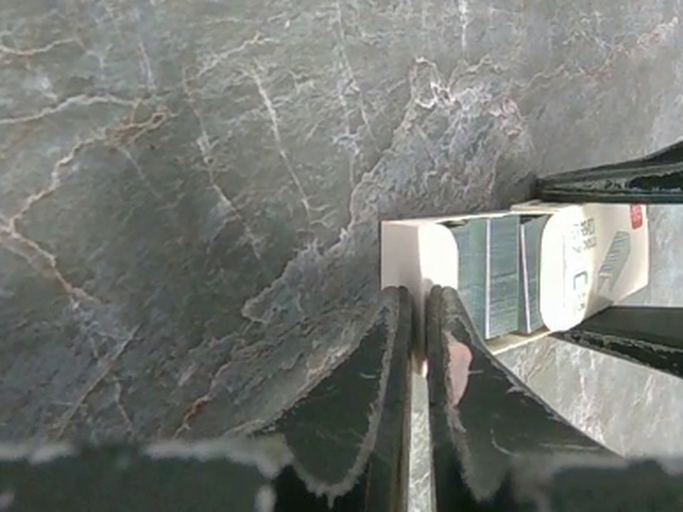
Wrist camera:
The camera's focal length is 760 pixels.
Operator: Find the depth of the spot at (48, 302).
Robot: 10.8cm.
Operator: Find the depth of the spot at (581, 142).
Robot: 21.8cm.
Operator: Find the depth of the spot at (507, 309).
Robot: 16.7cm.
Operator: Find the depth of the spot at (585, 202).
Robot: 18.5cm.
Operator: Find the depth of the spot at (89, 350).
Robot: 11.3cm.
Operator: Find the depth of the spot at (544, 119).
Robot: 20.2cm.
